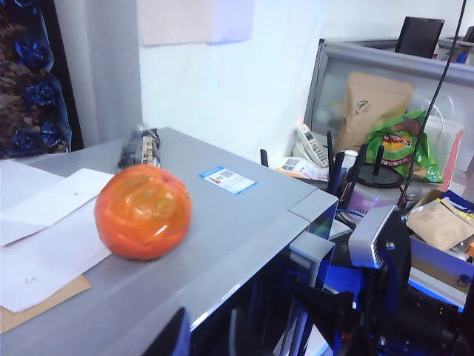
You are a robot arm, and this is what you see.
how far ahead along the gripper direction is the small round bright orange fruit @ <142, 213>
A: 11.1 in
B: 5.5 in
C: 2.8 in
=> B
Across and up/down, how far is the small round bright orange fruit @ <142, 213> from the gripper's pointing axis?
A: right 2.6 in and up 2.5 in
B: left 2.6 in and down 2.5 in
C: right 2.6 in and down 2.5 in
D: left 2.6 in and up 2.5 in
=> B
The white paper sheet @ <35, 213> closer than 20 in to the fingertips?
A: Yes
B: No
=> A
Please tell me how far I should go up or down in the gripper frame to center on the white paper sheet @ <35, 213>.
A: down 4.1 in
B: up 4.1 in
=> A
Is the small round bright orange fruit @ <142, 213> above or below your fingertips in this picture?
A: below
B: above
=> B
